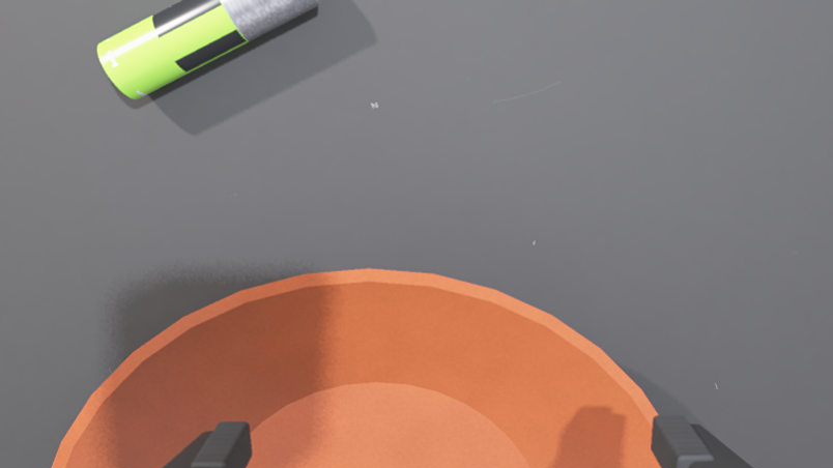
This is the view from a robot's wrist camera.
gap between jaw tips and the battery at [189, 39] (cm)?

The battery at [189, 39] is 10.4 centimetres away.

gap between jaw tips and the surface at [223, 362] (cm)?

The surface at [223, 362] is 6.5 centimetres away.

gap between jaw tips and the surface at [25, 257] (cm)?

The surface at [25, 257] is 12.3 centimetres away.

